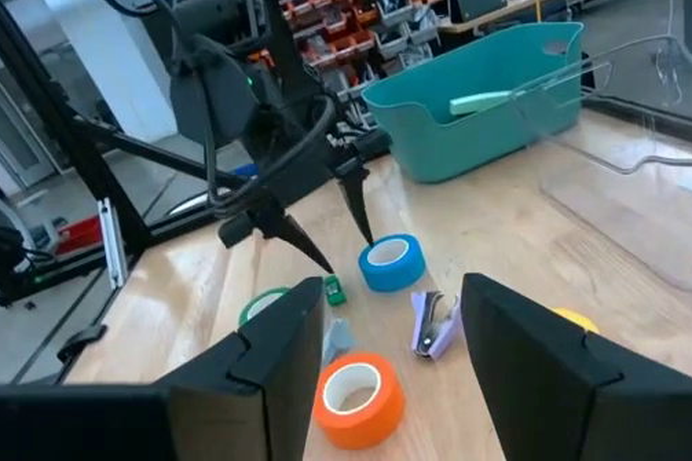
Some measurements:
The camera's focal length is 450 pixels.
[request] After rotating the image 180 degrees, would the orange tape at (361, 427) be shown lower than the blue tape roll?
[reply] no
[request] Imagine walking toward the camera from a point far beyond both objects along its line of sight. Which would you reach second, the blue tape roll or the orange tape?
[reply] the orange tape
